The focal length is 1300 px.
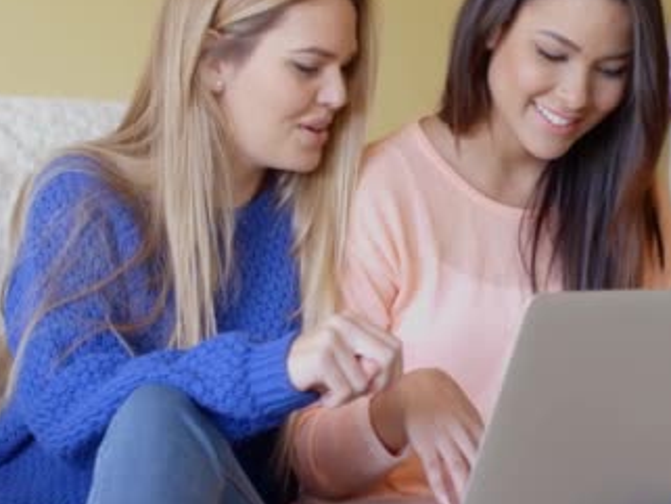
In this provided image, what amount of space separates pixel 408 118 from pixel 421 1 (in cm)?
17

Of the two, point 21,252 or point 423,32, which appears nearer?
point 21,252

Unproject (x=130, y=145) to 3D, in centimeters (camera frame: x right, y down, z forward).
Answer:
(-19, -10, 120)

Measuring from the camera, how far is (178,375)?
0.98m

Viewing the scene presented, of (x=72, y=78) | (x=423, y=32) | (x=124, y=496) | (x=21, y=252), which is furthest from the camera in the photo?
(x=423, y=32)

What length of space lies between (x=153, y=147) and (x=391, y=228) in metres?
0.25

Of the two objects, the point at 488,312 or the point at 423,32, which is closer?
the point at 488,312

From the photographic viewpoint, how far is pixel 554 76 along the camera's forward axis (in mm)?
1258

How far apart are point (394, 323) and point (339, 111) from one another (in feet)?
0.71

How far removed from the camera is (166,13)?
1.19 m

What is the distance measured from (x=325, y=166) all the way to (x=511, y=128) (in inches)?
8.2

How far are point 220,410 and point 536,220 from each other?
0.49 m

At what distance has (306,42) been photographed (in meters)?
1.17

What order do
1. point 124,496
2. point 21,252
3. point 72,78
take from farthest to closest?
point 72,78
point 21,252
point 124,496

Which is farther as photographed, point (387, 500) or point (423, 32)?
point (423, 32)

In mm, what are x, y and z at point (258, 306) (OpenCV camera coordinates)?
(-72, 51, 1223)

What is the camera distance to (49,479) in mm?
1125

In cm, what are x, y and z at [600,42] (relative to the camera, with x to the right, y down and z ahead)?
(25, -20, 124)

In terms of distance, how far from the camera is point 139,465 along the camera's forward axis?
33.6 inches

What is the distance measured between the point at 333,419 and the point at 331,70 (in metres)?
0.32

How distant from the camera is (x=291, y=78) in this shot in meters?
1.17

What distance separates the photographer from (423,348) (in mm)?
1269

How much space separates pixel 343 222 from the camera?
126cm
